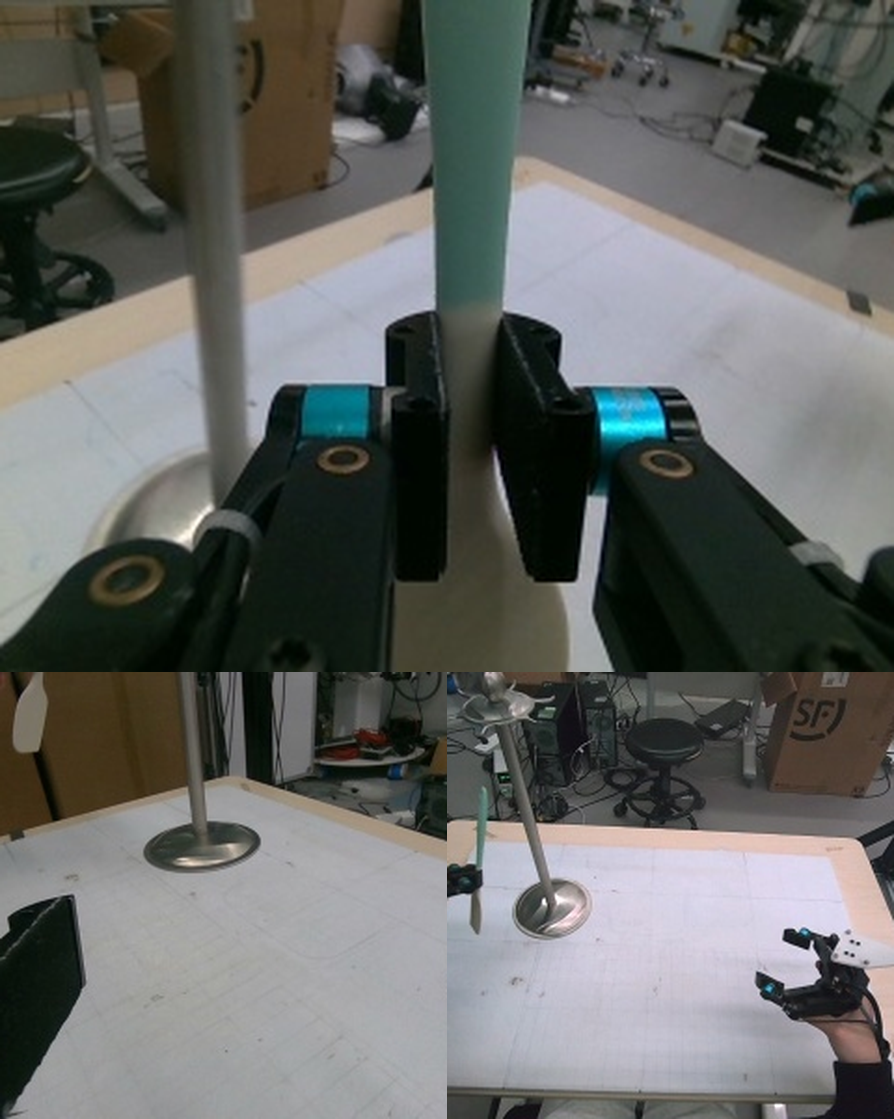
Q: In this image, which is closer: point column 68, row 340 or the utensil @ column 473, row 180?
a) point column 68, row 340 b) the utensil @ column 473, row 180
A: b)
Q: If I'm looking through this camera, how far away is point column 353, row 334?
a) 26.0 centimetres b) 14.2 centimetres c) 47.7 centimetres
A: c)
Q: Estimate the camera's range to point column 710, row 282.
a) 13.6 centimetres b) 65.7 centimetres c) 29.9 centimetres d) 6.2 centimetres
A: b)
Q: distance camera point column 53, row 494
a) 7.8 centimetres b) 64.8 centimetres c) 31.9 centimetres d) 15.7 centimetres
A: c)
Q: How far does point column 257, row 35 lie from the point of view of this shot?
a) 52.3 centimetres b) 92.2 centimetres c) 162.6 centimetres
A: c)
Q: depth check: point column 379, row 334 vs point column 781, row 334, which is farther
a) point column 379, row 334 b) point column 781, row 334
A: b)
